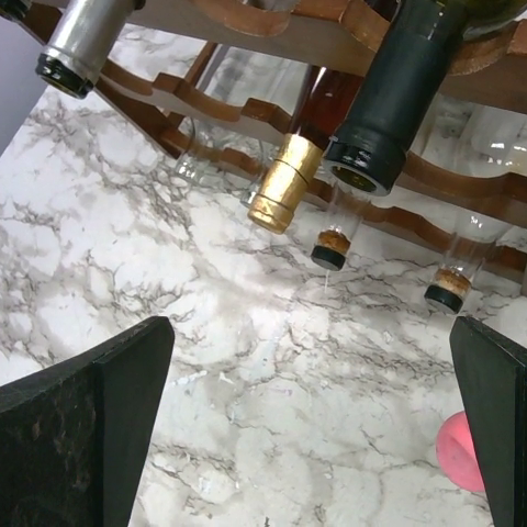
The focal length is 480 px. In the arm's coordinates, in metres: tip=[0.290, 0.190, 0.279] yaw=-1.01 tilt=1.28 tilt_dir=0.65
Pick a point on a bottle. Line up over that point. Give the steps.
Bottle: pixel (432, 24)
Spot straight below the gripper: (423, 409)
Offset right in the picture: about 0.047 m
Offset up in the picture: about 0.111 m
Picture right, in the arm's axes = (cos(yaw), sin(yaw)) = (cos(-1.01), sin(-1.01)) = (0.532, -0.847)
Picture up, in the arm's axes = (-sin(yaw), cos(yaw)) = (0.847, 0.532)
Move = offset right * picture right + offset up * picture up = 0.047 * (0.532, -0.847) + 0.111 * (0.847, 0.532) = (0.119, 0.019) m
Target = tip + move = (0.290, 0.190) + (0.119, 0.019) = (0.409, 0.209) m
Length of the move = sqrt(0.119^2 + 0.019^2) = 0.121 m
Lined up before moving (within 0.02 m)? 0.121 >= 0.02, so no
